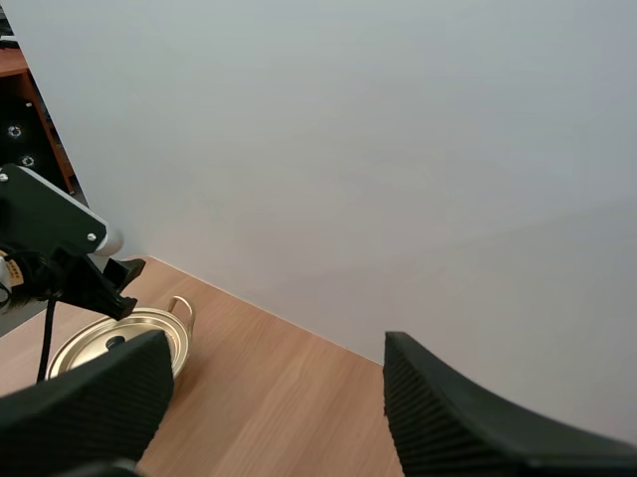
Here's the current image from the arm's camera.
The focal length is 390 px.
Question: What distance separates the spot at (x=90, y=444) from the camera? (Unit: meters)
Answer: 0.078 m

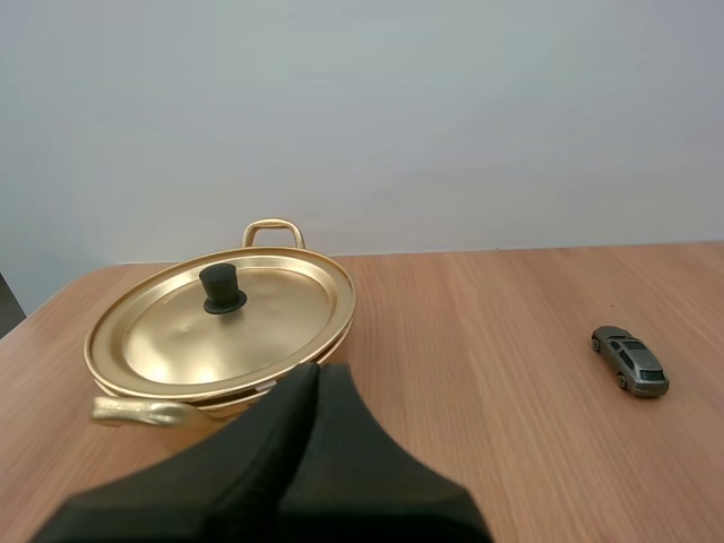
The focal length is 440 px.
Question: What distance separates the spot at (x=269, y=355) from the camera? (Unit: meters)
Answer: 0.244 m

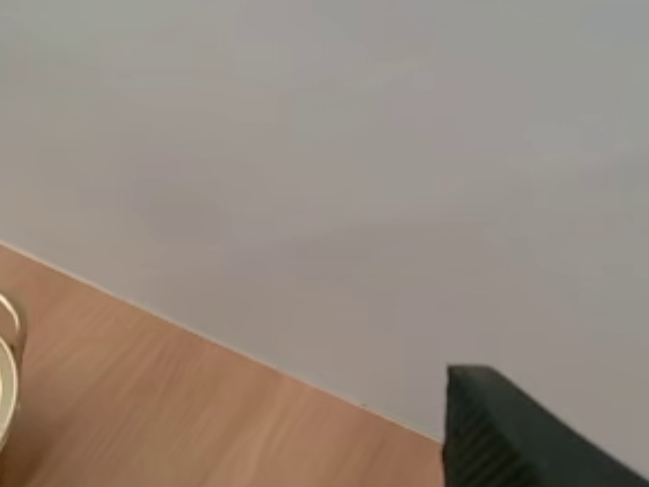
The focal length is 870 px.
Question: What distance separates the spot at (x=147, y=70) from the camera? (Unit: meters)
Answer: 0.534 m

